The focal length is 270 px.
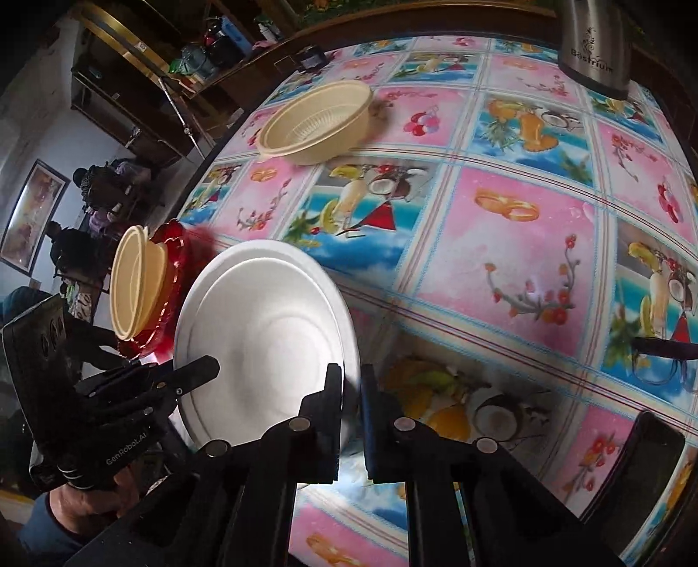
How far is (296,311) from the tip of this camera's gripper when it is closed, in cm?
7.4

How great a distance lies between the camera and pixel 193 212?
0.387 m

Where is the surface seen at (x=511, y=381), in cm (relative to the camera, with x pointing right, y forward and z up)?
(10.5, 14.0, -5.1)

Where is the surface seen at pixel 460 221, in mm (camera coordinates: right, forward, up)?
(89, 188, 62)

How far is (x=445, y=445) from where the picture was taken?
0.067 m

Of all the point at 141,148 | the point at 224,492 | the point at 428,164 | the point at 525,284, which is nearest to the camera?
the point at 224,492

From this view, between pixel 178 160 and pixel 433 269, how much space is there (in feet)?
14.150

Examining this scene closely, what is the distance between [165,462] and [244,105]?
76.35 inches

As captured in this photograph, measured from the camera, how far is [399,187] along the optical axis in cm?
22.1

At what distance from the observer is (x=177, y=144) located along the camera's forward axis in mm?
2751

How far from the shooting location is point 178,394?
15.0cm

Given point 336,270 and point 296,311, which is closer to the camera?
point 296,311

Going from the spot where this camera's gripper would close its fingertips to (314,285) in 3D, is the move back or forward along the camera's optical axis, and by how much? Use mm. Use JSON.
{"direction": "forward", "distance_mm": 23}

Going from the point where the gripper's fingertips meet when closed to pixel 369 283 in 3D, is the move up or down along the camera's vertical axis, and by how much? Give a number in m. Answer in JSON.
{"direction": "up", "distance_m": 0.050}

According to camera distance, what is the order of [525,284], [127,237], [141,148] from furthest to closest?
[141,148] > [127,237] > [525,284]

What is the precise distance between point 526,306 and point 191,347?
24.9 cm

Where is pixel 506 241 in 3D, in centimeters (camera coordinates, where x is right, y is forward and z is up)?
(11.8, 16.7, 4.4)

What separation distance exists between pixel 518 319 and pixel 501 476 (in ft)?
0.405

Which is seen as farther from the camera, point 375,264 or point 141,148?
point 141,148

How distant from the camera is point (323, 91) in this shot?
27.0 centimetres

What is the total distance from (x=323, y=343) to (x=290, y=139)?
0.275 m

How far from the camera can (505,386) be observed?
0.140 m

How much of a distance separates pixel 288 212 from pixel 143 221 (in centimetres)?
344.5

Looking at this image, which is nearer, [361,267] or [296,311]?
[296,311]

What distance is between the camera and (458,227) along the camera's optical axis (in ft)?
0.612

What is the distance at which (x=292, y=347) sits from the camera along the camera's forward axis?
0.624 ft

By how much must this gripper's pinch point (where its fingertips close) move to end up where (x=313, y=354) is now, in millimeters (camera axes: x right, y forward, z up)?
(-23, 53, -1)
